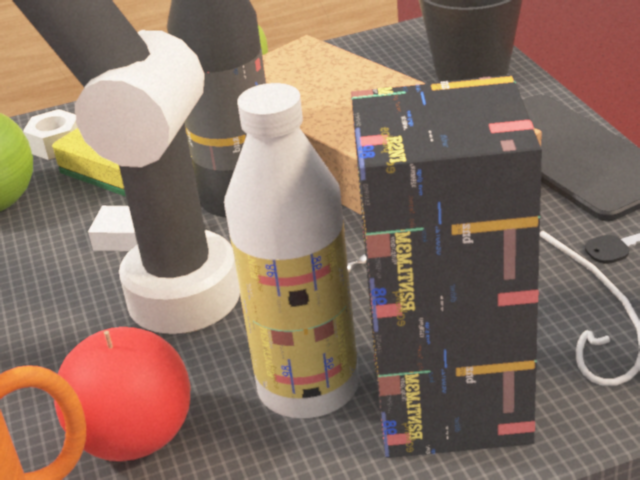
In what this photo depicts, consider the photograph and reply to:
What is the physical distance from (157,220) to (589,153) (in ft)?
1.071

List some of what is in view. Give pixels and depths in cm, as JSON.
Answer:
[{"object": "phone", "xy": [585, 160], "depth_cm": 78.3}, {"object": "nut", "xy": [48, 131], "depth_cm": 86.8}]

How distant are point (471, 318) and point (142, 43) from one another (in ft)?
0.778

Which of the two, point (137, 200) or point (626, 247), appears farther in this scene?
point (626, 247)

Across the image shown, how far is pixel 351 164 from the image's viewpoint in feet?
2.456

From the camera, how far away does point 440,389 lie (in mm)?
555

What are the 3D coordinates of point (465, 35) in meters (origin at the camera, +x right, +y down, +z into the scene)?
(0.114, -0.161, 0.865)

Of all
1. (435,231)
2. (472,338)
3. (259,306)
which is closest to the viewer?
(435,231)

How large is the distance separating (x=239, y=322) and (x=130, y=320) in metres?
0.071

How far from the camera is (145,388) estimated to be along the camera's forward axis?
564mm

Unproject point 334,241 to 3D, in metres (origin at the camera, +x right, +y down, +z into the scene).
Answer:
(0.007, 0.001, 0.559)

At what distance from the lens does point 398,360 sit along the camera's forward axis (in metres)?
0.542

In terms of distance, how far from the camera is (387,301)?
0.520 meters

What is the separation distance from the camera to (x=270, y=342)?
585mm

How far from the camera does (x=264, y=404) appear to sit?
62.5 centimetres

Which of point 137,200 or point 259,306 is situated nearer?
point 259,306

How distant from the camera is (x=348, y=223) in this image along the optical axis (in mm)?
762

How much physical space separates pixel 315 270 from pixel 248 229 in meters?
0.041
